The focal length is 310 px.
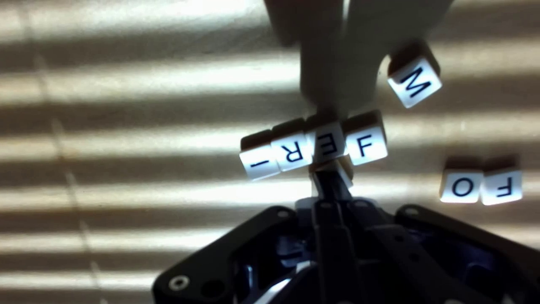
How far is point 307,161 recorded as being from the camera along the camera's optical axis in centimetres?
16.5

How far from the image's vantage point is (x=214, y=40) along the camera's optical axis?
150 mm

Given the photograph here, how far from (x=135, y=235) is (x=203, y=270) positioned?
130 mm

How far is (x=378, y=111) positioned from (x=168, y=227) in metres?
0.143

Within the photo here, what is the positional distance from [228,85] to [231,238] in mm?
83

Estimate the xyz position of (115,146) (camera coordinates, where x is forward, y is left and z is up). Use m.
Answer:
(0.176, 0.089, 0.005)

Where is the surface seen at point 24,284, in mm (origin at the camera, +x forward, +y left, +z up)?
(228, 182, -95)

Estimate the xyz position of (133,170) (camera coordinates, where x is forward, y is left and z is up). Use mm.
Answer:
(181, 81, -9)

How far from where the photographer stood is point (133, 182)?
0.185 m

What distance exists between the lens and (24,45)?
158 millimetres

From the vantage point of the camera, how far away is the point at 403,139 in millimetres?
162

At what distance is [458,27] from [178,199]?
0.559 feet

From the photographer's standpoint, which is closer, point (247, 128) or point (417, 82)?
point (417, 82)

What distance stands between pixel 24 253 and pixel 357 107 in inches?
9.46

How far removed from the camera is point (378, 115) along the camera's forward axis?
0.158m

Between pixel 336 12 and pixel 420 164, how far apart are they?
0.294 feet

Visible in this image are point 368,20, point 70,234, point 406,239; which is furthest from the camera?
point 70,234

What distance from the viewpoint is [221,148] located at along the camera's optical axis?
172mm

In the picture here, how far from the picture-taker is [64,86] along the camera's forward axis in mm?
164

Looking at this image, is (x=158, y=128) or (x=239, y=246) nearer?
(x=239, y=246)

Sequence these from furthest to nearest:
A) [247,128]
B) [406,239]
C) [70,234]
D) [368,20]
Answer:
[70,234], [247,128], [368,20], [406,239]

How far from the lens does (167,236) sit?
0.198 metres

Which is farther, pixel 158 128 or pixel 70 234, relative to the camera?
pixel 70 234
